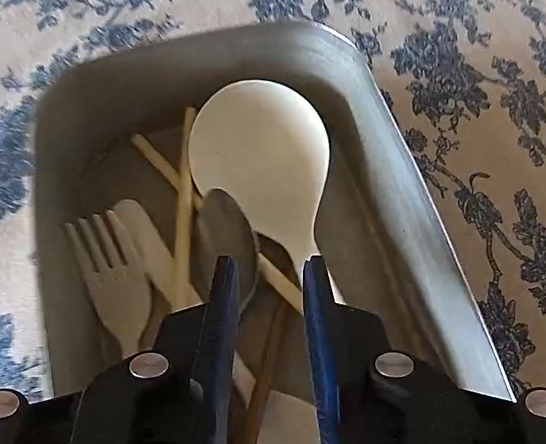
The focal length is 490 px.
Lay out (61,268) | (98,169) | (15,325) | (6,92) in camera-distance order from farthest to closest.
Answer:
(6,92) > (98,169) > (15,325) > (61,268)

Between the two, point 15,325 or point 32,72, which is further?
point 32,72

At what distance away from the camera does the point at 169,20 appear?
0.252 meters

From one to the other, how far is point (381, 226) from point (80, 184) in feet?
0.405

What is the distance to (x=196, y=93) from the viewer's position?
7.83 inches

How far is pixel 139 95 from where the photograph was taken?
190mm

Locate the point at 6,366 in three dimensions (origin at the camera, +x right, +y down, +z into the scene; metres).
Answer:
(-0.105, 0.061, 0.170)

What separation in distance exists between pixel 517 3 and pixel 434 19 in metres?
0.072

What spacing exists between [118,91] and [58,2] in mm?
130

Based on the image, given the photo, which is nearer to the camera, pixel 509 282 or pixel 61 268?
pixel 61 268

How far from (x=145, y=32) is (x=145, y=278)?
0.144m

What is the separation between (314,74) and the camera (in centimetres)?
19.4

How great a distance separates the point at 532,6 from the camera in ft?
0.882

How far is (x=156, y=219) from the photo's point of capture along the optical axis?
0.193 m

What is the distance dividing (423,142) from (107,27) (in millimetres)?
181

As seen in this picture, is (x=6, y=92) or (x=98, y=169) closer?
(x=98, y=169)

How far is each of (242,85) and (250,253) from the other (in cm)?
6.8

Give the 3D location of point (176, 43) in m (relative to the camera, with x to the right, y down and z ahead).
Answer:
(-0.037, -0.068, 0.176)

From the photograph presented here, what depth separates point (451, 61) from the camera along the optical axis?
9.55 inches

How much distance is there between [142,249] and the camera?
0.599 feet

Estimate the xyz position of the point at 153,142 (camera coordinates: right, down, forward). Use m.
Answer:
(-0.053, -0.034, 0.209)

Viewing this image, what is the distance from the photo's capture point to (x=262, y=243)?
0.618ft

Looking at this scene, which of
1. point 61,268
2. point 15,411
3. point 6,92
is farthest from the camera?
point 6,92
